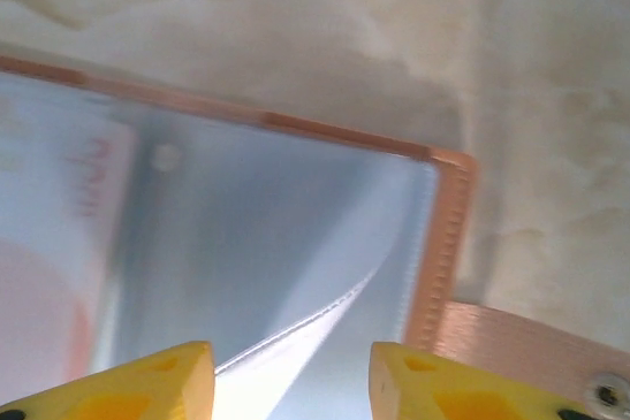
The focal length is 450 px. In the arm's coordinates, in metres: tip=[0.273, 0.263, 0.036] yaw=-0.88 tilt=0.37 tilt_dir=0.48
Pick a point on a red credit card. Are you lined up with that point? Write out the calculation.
Red credit card: pixel (2, 270)
Spot straight below the gripper: (284, 320)
Offset right in the picture ≈ -0.065 m
Offset up in the picture ≈ 0.017 m
Picture right, in the arm's axes = (cos(yaw), sin(yaw)) = (cos(-0.88), sin(-0.88)) = (0.637, -0.771)
Picture up, in the arm's axes = (-sin(yaw), cos(yaw)) = (0.771, 0.637)
Move = offset right × picture right + offset up × picture up = -0.065 × (0.637, -0.771) + 0.017 × (0.771, 0.637) = (-0.028, 0.061) m
Target = tip + move = (0.273, 0.263) + (-0.028, 0.061) = (0.245, 0.324) m
Length of the move = √((-0.028)² + 0.061²) = 0.067 m
Lined up (within 0.02 m)? 0.067 ≥ 0.02, so no
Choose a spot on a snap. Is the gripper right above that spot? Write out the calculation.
Snap: pixel (612, 394)
Spot straight below the gripper: (284, 320)
Offset right in the picture ≈ 0.096 m
Offset up in the picture ≈ -0.028 m
Picture right, in the arm's axes = (cos(yaw), sin(yaw)) = (cos(-0.88), sin(-0.88)) = (0.637, -0.771)
Picture up, in the arm's axes = (-sin(yaw), cos(yaw)) = (0.771, 0.637)
Move = offset right × picture right + offset up × picture up = 0.096 × (0.637, -0.771) + (-0.028) × (0.771, 0.637) = (0.040, -0.092) m
Target = tip + move = (0.273, 0.263) + (0.040, -0.092) = (0.313, 0.171) m
Length of the move = √(0.040² + (-0.092)²) = 0.100 m
Lined up (within 0.02 m)? 0.100 ≥ 0.02, so no
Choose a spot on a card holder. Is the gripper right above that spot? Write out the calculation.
Card holder: pixel (440, 246)
Spot straight below the gripper: (284, 320)
Offset right in the picture ≈ 0.041 m
Offset up in the picture ≈ 0.018 m
Picture right, in the arm's axes = (cos(yaw), sin(yaw)) = (cos(-0.88), sin(-0.88)) = (0.637, -0.771)
Picture up, in the arm's axes = (-sin(yaw), cos(yaw)) = (0.771, 0.637)
Move = offset right × picture right + offset up × picture up = 0.041 × (0.637, -0.771) + 0.018 × (0.771, 0.637) = (0.040, -0.020) m
Target = tip + move = (0.273, 0.263) + (0.040, -0.020) = (0.313, 0.243) m
Length of the move = √(0.040² + (-0.020)²) = 0.045 m
Lined up (within 0.02 m)? 0.045 ≥ 0.02, so no
